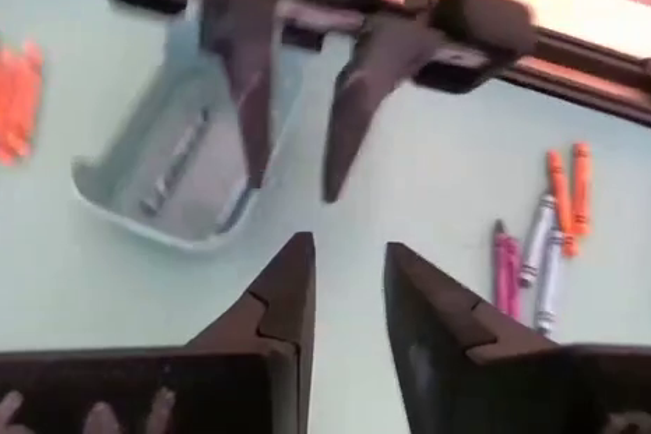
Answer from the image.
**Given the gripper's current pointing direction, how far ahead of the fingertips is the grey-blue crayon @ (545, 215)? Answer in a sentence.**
Along the tool axis, the grey-blue crayon @ (545, 215) sits beyond the tool tip by 21.5 cm.

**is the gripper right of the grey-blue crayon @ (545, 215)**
No

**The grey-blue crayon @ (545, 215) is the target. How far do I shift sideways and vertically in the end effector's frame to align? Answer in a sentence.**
The gripper should go 16.3 cm to the right and 8.3 cm down.

